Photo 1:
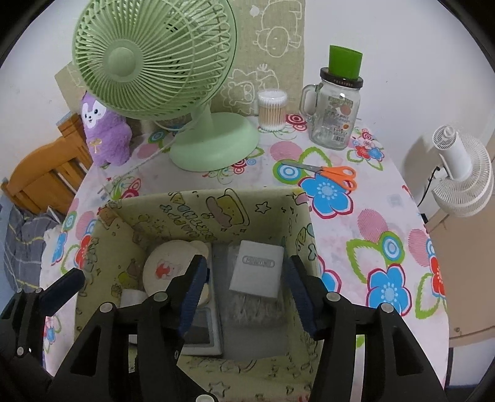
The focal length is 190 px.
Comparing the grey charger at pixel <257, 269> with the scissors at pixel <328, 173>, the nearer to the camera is the grey charger.
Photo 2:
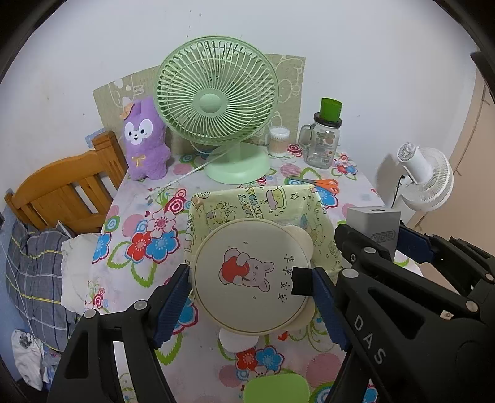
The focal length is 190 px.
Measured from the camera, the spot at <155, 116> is 382 millimeters away.
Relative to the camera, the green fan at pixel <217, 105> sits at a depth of 259 millimeters.
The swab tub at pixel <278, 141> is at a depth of 475 millimeters.
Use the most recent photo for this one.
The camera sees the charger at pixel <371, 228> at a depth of 105 millimeters.
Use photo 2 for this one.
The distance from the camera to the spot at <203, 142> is 351 millimeters.
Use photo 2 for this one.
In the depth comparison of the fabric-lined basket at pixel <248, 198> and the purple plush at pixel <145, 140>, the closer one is the fabric-lined basket.
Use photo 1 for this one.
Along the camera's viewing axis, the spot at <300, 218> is 136 millimeters out.
